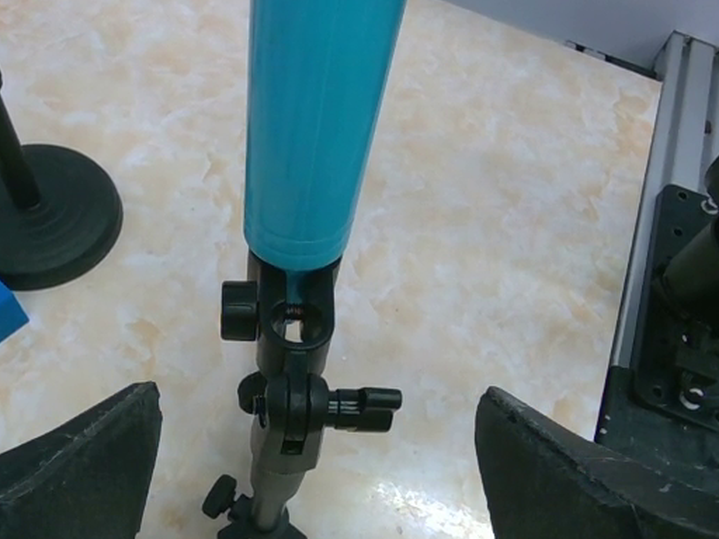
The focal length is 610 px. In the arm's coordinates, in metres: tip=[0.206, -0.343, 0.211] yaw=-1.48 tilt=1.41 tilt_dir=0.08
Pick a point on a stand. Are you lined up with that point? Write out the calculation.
Stand: at (285, 472)
Going straight down, the gripper lands at: (307, 420)
Offset right in the image ≈ -0.003 m
Offset up in the image ≈ -0.005 m
Image right, in the arm's axes = (cos(yaw), sin(yaw)) = (cos(-1.48), sin(-1.48)) = (0.091, -0.996)
Image up, in the arm's axes = (-sin(yaw), cos(yaw)) = (0.996, 0.091)
Move = offset right × image right + offset up × image up = -0.003 × (0.091, -0.996) + (-0.005) × (0.996, 0.091) = (-0.005, 0.003) m
New position = tip + move = (0.206, -0.343) + (-0.005, 0.003) = (0.201, -0.340) m
Length of the move = √((-0.005)² + 0.003²) = 0.006 m
Lined up (within 0.02 m)? 0.006 < 0.02, so yes
